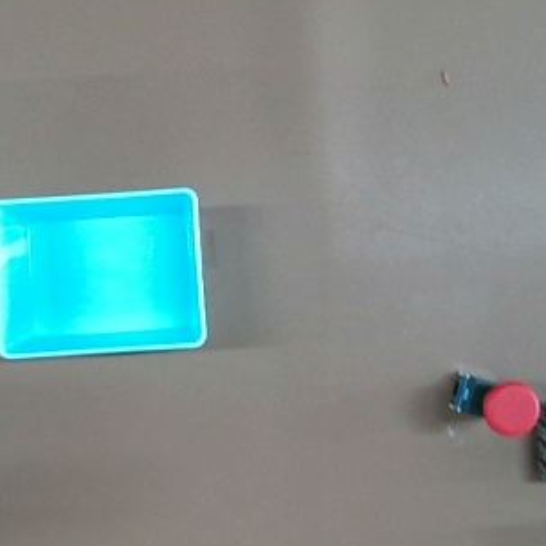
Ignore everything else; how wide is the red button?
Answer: 37 mm
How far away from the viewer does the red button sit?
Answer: 473 mm
